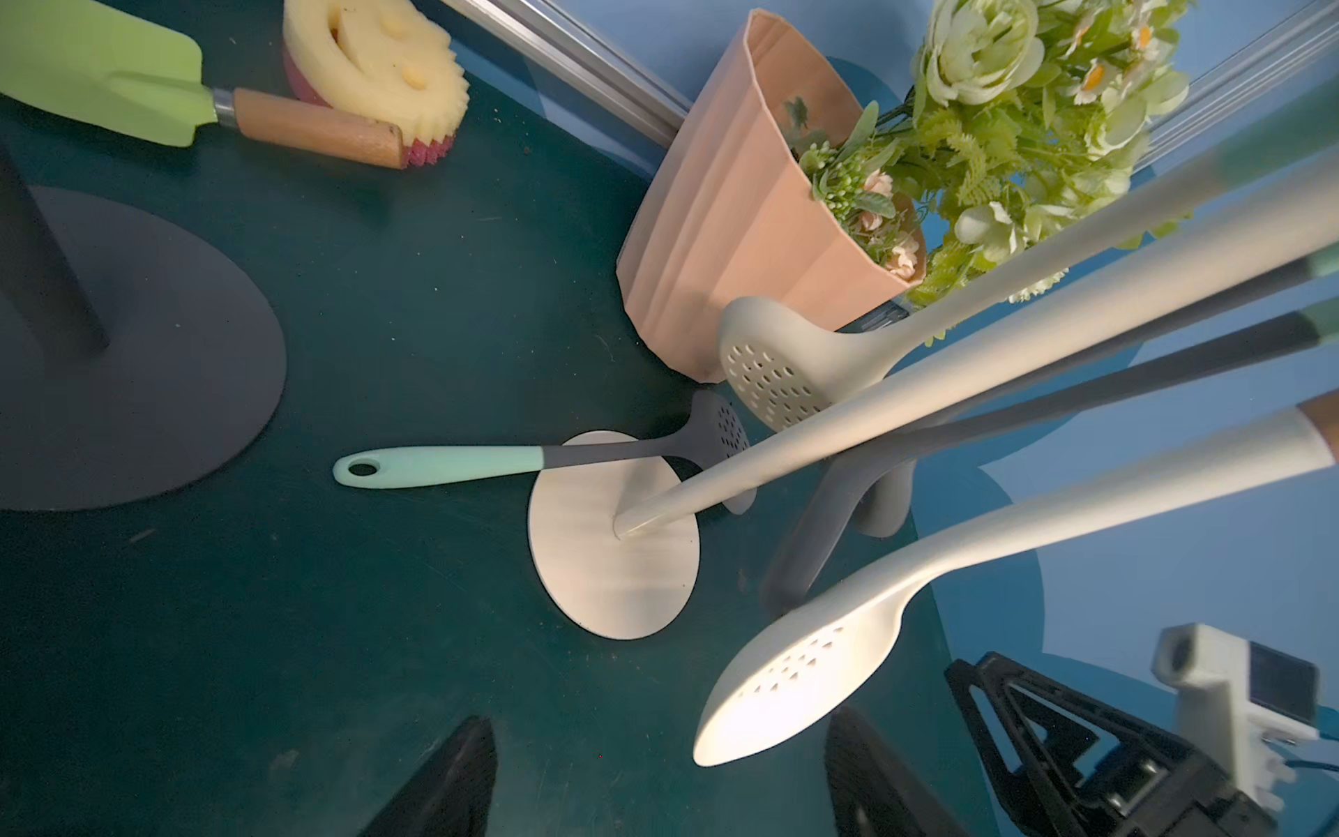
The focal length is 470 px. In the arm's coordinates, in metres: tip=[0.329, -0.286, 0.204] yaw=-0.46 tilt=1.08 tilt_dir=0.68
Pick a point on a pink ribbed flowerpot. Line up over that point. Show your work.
Pink ribbed flowerpot: pixel (732, 234)
Where the gripper would land: (424, 711)
Gap right in the image ≈ 0.094 m
Gap up in the image ≈ 0.249 m
Image right, in the arm's axes = (cos(yaw), sin(yaw)) = (cos(-0.46), sin(-0.46)) = (0.896, -0.444)
Image up, in the arm's axes = (-sin(yaw), cos(yaw)) = (0.444, 0.896)
Move = gap right * image right + gap up * image up = 0.094 * (0.896, -0.444) + 0.249 * (0.444, 0.896) = (0.195, 0.181) m
New position = tip + move = (0.329, -0.286) + (0.195, 0.181) = (0.524, -0.105) m
Length of the move = sqrt(0.195^2 + 0.181^2) = 0.266 m
Lined up before the move (within 0.02 m)? 0.266 >= 0.02, so no
